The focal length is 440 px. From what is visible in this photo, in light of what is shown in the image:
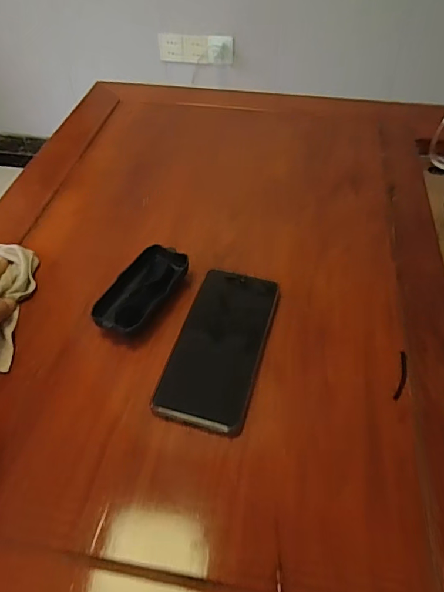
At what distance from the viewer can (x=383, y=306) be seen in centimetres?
44.9

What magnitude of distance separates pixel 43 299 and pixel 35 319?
0.03m

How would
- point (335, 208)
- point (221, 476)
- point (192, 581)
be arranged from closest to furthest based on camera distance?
point (192, 581)
point (221, 476)
point (335, 208)

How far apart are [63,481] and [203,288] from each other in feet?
0.69

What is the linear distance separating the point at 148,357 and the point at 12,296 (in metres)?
0.16

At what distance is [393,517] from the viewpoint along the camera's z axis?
0.32m

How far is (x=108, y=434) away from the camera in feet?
1.17

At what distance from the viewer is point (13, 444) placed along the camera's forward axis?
351mm

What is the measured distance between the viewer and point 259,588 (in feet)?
0.93

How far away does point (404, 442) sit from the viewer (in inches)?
13.86

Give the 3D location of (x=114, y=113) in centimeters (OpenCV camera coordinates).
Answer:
(-17.7, -29.9, 72.1)

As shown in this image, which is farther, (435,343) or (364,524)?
(435,343)

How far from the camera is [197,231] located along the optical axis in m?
0.52

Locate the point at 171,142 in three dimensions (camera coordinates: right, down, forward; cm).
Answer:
(-7.8, -23.4, 67.2)

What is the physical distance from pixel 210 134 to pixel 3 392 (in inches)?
19.54

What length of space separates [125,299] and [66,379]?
0.298ft

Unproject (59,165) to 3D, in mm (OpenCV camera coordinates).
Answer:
(-227, -183, 614)

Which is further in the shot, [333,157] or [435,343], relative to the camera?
[333,157]

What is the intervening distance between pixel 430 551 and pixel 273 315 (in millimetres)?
226

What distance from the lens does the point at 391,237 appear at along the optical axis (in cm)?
52.3

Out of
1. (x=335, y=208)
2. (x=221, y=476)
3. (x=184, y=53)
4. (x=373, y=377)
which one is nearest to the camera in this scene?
(x=221, y=476)

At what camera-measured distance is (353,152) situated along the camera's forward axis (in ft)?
2.10

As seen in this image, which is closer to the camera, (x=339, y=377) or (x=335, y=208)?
(x=339, y=377)
